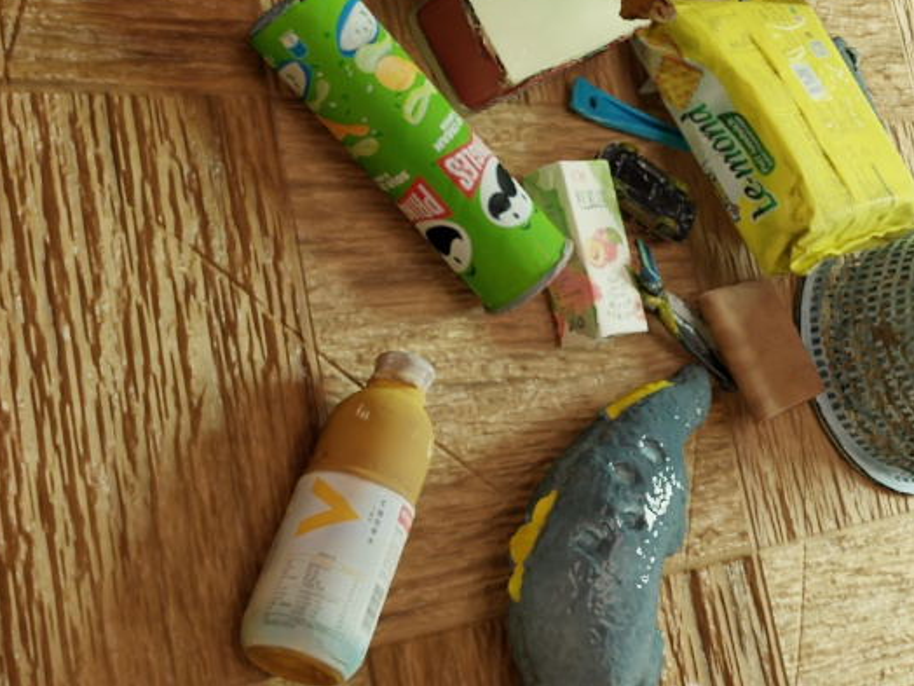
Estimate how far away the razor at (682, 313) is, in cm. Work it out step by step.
Opposite edges: (632, 244), (733, 390)
True span parallel to the image plane ≈ 12.5 cm
Span in pixels = sqrt((733 - 632)^2 + (390 - 244)^2) = 178 px
Focal length ≈ 1600 px
Depth = focal length * true span / span in pixels = 1600 * 12.5 / 178 = 112.4 cm
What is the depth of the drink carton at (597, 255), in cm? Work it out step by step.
Opposite edges: (564, 160), (603, 341)
True span parallel to the image plane ≈ 12.5 cm
Span in pixels = sqrt((603 - 564)^2 + (341 - 160)^2) = 185 px
Depth = focal length * true span / span in pixels = 1600 * 12.5 / 185 = 108.1 cm
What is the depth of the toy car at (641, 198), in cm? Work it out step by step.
Opposite edges: (597, 156), (693, 227)
True span parallel to the image plane ≈ 8.5 cm
Span in pixels = sqrt((693 - 597)^2 + (227 - 156)^2) = 119 px
Depth = focal length * true span / span in pixels = 1600 * 8.5 / 119 = 114.3 cm
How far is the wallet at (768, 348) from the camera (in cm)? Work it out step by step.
Opposite edges: (743, 282), (775, 416)
True span parallel to the image plane ≈ 10.1 cm
Span in pixels = sqrt((775 - 743)^2 + (416 - 282)^2) = 138 px
Depth = focal length * true span / span in pixels = 1600 * 10.1 / 138 = 117.1 cm
